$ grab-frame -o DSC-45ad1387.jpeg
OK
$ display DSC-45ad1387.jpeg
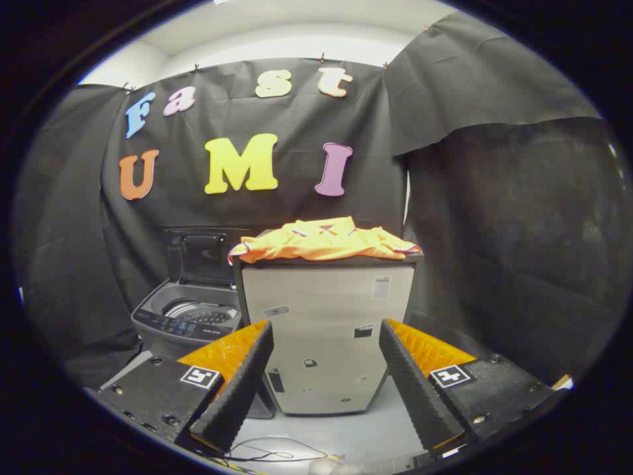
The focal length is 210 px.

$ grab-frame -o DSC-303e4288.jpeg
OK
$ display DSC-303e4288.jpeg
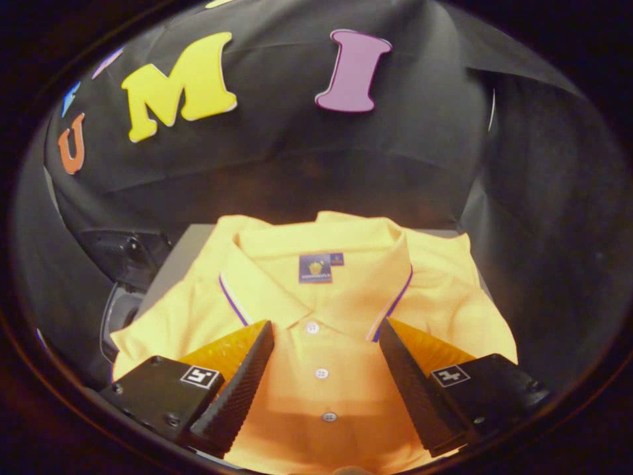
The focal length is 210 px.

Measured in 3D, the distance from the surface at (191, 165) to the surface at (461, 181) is 75.9 centimetres.
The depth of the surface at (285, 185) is 58.4 centimetres.
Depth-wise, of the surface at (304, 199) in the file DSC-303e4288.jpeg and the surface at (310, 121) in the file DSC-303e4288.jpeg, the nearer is the surface at (310, 121) in the file DSC-303e4288.jpeg.
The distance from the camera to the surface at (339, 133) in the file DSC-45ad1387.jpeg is 91.6 centimetres.
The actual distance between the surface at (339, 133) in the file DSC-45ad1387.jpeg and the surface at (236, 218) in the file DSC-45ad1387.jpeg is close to 68.3 centimetres.
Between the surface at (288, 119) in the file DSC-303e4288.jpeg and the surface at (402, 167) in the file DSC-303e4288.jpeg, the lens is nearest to the surface at (288, 119) in the file DSC-303e4288.jpeg.
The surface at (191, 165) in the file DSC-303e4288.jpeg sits 48.9 centimetres from the camera.
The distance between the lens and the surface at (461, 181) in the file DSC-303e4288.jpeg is 47.0 centimetres.
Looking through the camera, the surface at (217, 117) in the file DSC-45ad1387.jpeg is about 82.2 centimetres away.
